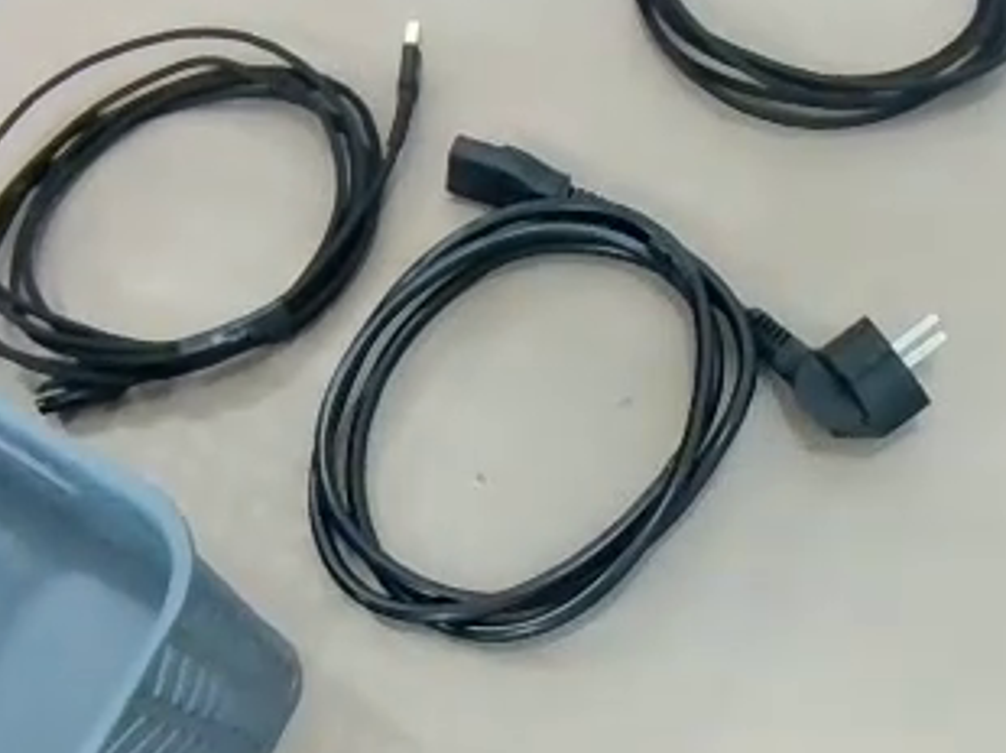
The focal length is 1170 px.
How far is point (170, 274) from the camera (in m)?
0.433
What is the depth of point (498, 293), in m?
0.419
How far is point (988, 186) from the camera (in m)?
0.422
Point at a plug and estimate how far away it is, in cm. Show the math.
Location: (855, 387)
Edge pixels: (846, 436), (848, 329)
Size in pixels = sqrt((848 - 846)**2 + (436 - 329)**2) = 107 px
Actual size ~ 3.5 cm
Depth = focal length * actual size / size in pixels = 1170 * 3.5 / 107 = 38.3 cm
